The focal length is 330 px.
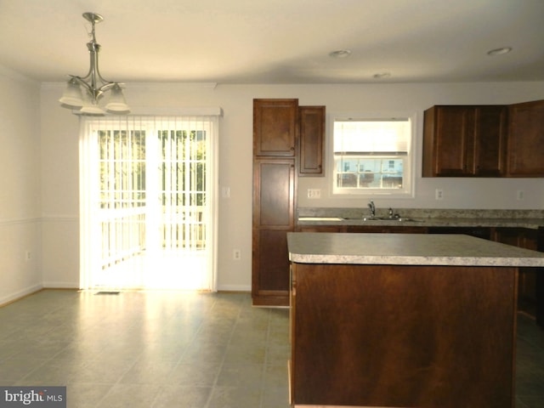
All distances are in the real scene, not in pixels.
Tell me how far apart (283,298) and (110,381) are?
192 centimetres

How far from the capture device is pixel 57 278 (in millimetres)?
4309

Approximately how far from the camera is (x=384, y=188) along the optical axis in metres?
4.27

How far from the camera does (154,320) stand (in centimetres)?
325

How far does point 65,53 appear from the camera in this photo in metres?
3.25

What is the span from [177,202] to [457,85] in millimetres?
3768

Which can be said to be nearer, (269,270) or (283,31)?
(283,31)

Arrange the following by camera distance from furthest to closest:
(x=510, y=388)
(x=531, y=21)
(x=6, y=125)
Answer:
(x=6, y=125)
(x=531, y=21)
(x=510, y=388)

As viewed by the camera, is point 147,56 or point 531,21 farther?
point 147,56

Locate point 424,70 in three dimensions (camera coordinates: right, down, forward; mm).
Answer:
(1683, -1467, 3666)

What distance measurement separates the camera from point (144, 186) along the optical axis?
13.6 ft

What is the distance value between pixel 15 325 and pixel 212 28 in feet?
10.6

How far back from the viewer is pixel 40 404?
6.61 ft

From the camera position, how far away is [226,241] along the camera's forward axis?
14.0 ft

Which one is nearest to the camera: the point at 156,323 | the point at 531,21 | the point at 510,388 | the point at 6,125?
the point at 510,388

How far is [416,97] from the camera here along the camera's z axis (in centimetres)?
414

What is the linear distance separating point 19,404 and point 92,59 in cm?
227

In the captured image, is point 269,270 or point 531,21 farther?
point 269,270

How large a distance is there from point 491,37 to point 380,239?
2.10 metres

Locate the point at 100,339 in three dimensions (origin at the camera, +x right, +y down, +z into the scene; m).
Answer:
(-1.46, 1.16, 2.84)

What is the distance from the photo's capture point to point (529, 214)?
410 centimetres

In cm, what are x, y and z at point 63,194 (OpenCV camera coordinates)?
(-269, -13, 428)

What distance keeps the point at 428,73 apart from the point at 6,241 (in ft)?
16.8
